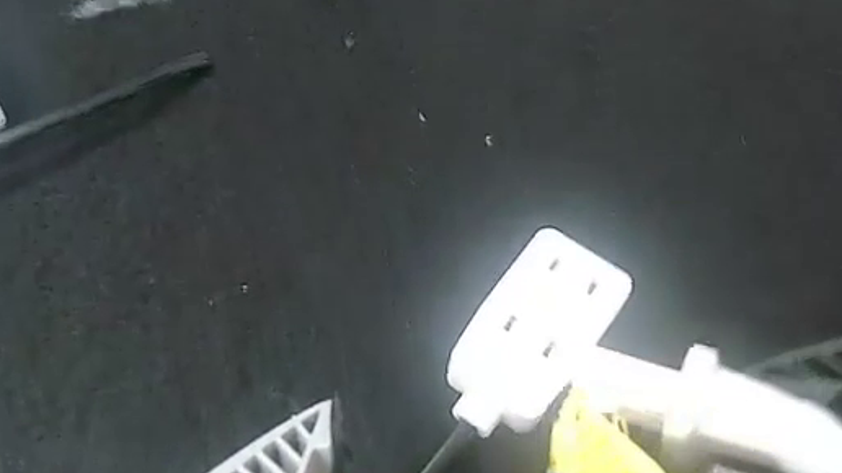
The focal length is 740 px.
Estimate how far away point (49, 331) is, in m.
0.208
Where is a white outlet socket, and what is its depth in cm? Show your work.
Location: (542, 328)
Edge pixels: (470, 424), (589, 249)
Span in pixels = sqrt((589 - 470)^2 + (424 - 249)^2) = 212 px
Actual span: about 5.8 cm
Depth = focal length * actual span / span in pixels = 740 * 5.8 / 212 = 20.2 cm
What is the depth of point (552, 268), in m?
0.200
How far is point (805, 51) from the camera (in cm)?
26.3
